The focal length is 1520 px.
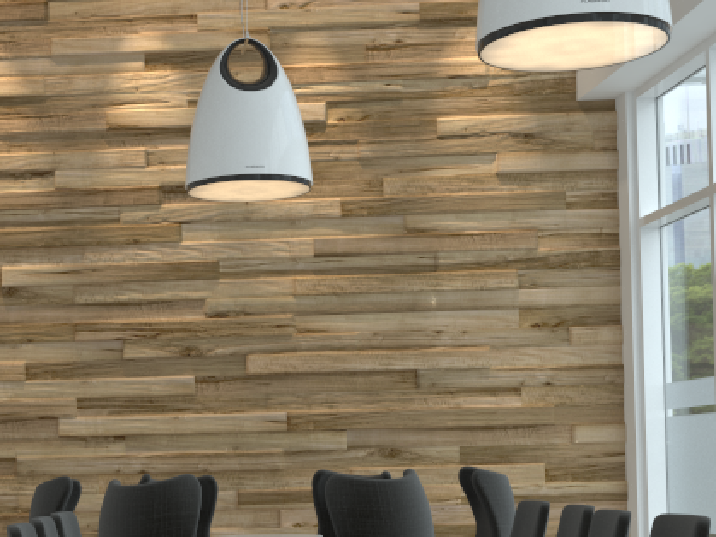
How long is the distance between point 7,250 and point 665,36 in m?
7.60

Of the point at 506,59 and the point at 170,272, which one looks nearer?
the point at 506,59

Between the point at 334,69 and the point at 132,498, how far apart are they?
226 inches

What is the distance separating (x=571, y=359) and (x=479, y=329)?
0.84 m

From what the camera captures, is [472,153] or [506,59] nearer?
[506,59]

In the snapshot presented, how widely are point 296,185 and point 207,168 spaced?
633 millimetres

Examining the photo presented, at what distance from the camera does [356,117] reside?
13609 millimetres

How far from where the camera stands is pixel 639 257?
13.2m

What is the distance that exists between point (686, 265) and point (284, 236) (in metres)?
3.37

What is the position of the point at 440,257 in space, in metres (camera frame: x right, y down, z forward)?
(0.70, -0.09, 13.45)

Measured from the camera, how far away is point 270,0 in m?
13.7

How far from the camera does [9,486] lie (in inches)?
513

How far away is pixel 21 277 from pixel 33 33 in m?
2.18

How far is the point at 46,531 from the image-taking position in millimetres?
7056

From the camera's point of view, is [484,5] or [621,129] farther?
[621,129]

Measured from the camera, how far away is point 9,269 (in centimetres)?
1326

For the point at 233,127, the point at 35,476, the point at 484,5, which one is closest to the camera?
the point at 484,5

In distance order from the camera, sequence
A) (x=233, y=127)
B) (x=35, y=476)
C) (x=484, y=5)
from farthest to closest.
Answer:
(x=35, y=476) → (x=233, y=127) → (x=484, y=5)

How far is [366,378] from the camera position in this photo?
43.7 feet

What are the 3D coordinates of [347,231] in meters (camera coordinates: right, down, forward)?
(-0.10, -0.31, 13.47)

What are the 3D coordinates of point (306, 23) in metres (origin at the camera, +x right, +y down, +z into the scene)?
(-0.47, -2.13, 13.66)

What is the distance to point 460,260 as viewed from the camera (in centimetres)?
1346

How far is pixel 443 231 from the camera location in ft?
44.3
